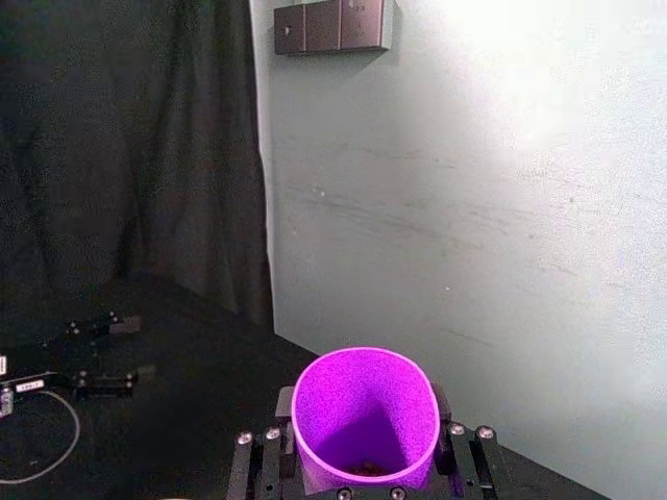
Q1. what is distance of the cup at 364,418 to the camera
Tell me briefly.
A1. 16.7 centimetres, roughly.

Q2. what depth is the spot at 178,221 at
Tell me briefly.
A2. Close to 95.4 centimetres.

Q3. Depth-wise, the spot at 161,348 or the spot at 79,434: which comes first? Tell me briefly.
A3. The nearer one is the spot at 79,434.

